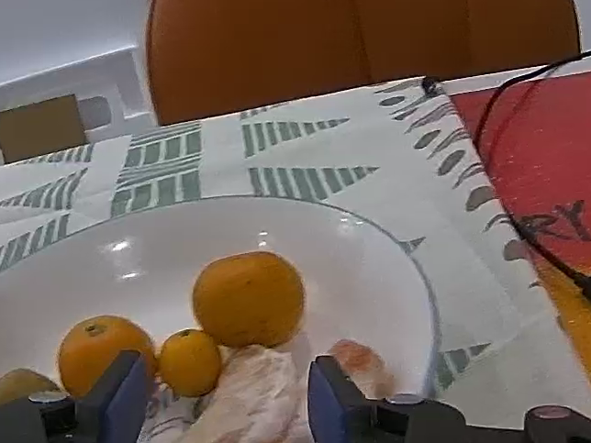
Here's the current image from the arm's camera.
Query: Quick one: in the image, is the white plate at 130,266 right of the yellow fruit at 248,300 or left of it? Answer in JSON.
Result: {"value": "left"}
Query: Would the yellow fruit at 248,300 be narrow enough to fit between fingers spread 9 centimeters apart? Answer in JSON.
Result: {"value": true}
